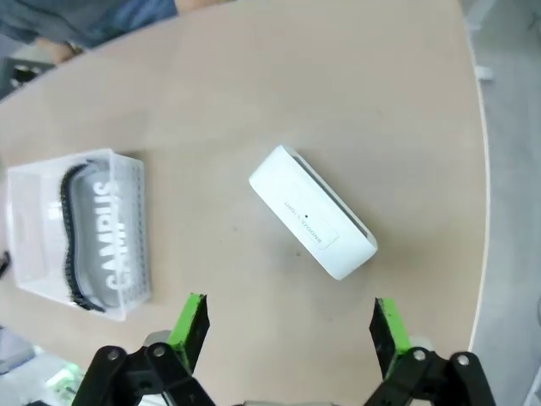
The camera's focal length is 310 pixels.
> Please tell me whether the white box at (x=313, y=213) or the basket at (x=75, y=160) is farther from the camera. Reply in plain English.
Given the white box at (x=313, y=213) and the basket at (x=75, y=160), the farther one from the lens is the basket.
> What's the z-distance of the counter at (x=339, y=81) from the camera (millimeters)? Reply in plain English.
The distance between the lens and the counter at (x=339, y=81) is 330 millimetres.
> I wonder if the surface at (x=465, y=213) is further away from the camera than the surface at (x=147, y=203). (Y/N)
N.
> distance camera the surface at (x=396, y=32)
Give it in millimeters. Reply in plain English.
The estimated depth of the surface at (x=396, y=32) from the camera is 308 millimetres.
> In this picture, how far from the camera is the surface at (x=127, y=106) (millimeters)? Reply in plain English.
Relative to the camera, the surface at (x=127, y=106) sits at a depth of 410 millimetres.
